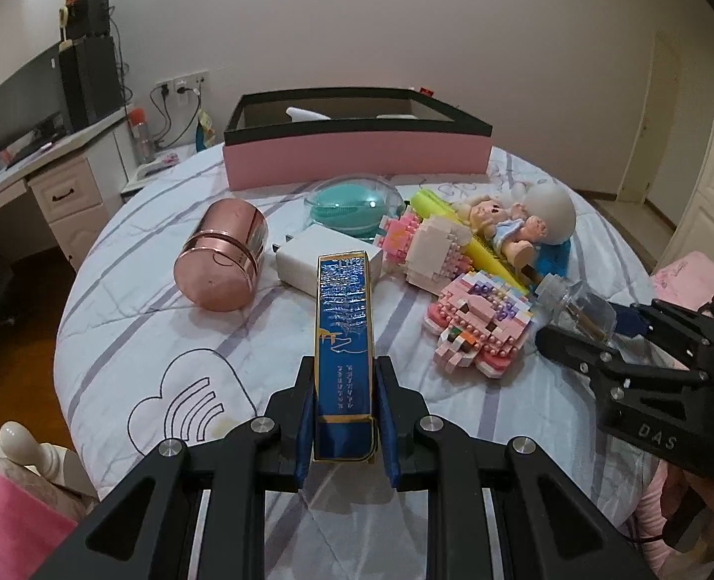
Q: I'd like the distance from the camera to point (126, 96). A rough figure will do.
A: 87 cm
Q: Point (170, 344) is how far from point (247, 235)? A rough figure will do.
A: 7 cm
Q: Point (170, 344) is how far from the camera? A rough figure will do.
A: 14 cm
